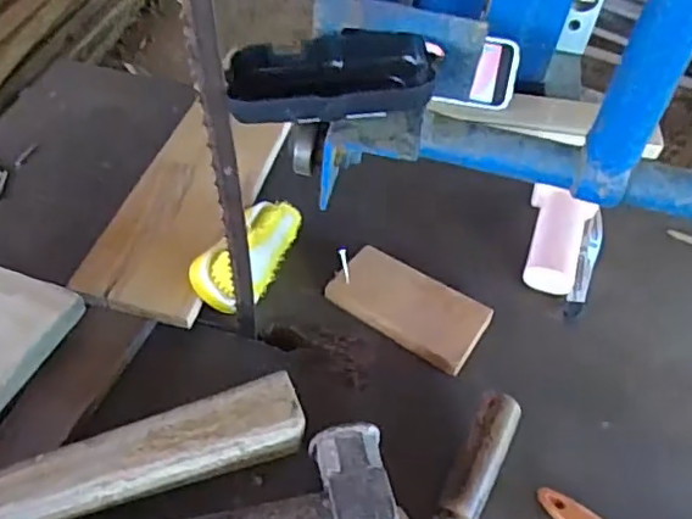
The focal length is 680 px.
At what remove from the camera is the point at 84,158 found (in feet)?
2.330

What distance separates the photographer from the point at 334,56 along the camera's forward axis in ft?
1.276

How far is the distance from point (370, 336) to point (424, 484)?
0.137 meters

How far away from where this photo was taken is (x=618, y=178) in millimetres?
378

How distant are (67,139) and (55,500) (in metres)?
0.425

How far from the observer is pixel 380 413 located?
0.533 meters

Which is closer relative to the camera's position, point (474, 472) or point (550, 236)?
point (474, 472)

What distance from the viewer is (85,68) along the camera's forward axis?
32.04 inches

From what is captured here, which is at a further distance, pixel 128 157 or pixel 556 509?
pixel 128 157

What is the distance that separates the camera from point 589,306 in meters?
0.629

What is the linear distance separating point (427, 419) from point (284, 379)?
120 millimetres

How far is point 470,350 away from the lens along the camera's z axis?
0.571 m

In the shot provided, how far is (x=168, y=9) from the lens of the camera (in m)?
2.287

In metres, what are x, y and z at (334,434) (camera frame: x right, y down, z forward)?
(-0.008, 0.121, 0.468)

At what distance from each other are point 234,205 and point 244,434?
15.6 cm

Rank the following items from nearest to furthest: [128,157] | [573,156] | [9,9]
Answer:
1. [573,156]
2. [128,157]
3. [9,9]

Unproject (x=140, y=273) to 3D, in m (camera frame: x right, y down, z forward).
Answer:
(-0.172, 0.012, 0.567)

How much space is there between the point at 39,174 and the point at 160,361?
270 mm

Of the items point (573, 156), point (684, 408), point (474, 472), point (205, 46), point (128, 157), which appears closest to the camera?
point (205, 46)

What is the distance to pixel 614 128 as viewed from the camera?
14.31 inches

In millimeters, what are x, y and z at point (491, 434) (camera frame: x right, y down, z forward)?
(106, 127, 494)

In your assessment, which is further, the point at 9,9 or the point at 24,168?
the point at 9,9

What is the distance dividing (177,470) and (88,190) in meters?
0.358
